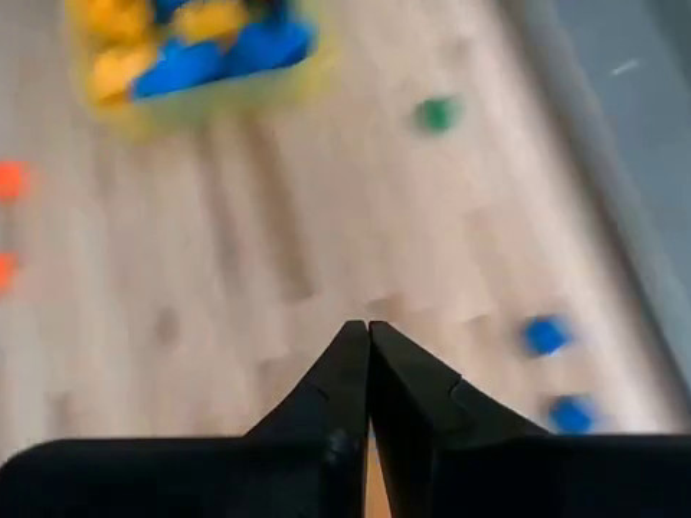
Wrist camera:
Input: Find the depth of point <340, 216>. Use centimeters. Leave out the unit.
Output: 49.7
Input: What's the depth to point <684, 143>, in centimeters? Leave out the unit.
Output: 171.0
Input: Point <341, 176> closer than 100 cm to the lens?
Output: Yes.
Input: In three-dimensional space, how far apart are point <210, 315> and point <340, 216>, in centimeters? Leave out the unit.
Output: 16.7
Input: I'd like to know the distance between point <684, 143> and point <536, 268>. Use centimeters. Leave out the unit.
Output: 162.5
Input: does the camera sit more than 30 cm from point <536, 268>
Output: Yes.
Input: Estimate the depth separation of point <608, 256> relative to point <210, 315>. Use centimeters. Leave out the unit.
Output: 7.1
